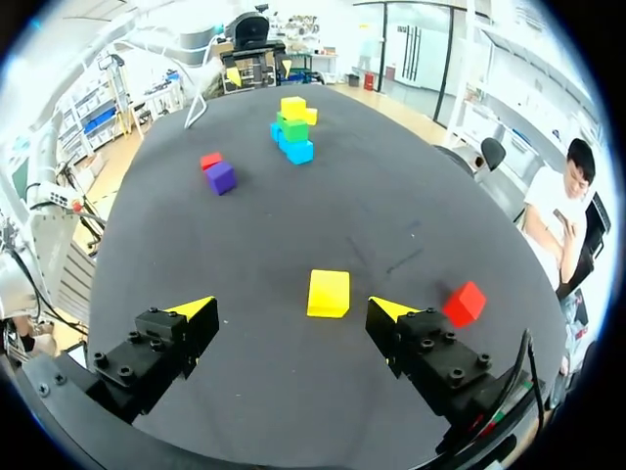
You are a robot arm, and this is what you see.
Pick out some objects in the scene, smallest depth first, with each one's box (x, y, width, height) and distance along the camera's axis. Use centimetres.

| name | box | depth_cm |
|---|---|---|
| yellow cube | [370, 297, 52, 25] | 8.0 |
| yellow cube | [307, 269, 43, 49] | 14.8 |
| purple cube | [204, 162, 33, 33] | 25.0 |
| red cube | [201, 153, 22, 18] | 27.0 |
| yellow cube | [281, 97, 25, 23] | 27.6 |
| green cube | [281, 119, 27, 24] | 28.3 |
| blue cube | [285, 140, 29, 24] | 29.6 |
| yellow cube | [304, 108, 14, 17] | 39.7 |

